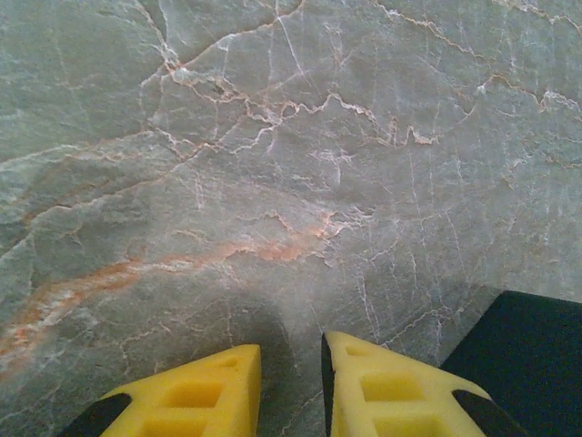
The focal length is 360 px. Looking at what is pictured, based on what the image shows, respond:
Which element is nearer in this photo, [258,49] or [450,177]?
[258,49]

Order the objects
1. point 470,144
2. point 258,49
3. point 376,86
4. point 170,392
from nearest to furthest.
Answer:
1. point 170,392
2. point 258,49
3. point 376,86
4. point 470,144

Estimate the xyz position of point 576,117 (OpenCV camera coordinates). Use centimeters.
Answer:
(15.2, -5.3, 18.5)

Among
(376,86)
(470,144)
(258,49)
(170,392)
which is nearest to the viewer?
(170,392)

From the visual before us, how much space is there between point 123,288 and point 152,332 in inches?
0.50

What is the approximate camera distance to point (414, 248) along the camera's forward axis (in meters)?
0.127

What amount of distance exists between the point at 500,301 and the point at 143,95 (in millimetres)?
152

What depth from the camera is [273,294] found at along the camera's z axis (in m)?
0.100

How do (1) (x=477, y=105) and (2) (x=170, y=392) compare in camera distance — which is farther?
(1) (x=477, y=105)

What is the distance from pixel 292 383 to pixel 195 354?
0.102ft

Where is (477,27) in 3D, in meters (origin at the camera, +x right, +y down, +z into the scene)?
(0.077, -0.077, 0.143)

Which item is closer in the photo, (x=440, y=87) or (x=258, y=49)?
(x=258, y=49)

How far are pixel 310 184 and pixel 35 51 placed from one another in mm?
71

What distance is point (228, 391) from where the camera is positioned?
6.6 centimetres

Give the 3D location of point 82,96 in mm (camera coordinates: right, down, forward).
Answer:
(-44, -26, 76)

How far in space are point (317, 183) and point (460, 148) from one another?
69mm

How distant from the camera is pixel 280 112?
0.327ft

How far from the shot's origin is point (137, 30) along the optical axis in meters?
0.081

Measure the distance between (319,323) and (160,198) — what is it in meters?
0.058

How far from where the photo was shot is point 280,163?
0.100 meters

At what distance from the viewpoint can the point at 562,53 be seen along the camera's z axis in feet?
0.579

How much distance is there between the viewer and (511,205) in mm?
157

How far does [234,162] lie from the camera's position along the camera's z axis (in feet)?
0.306
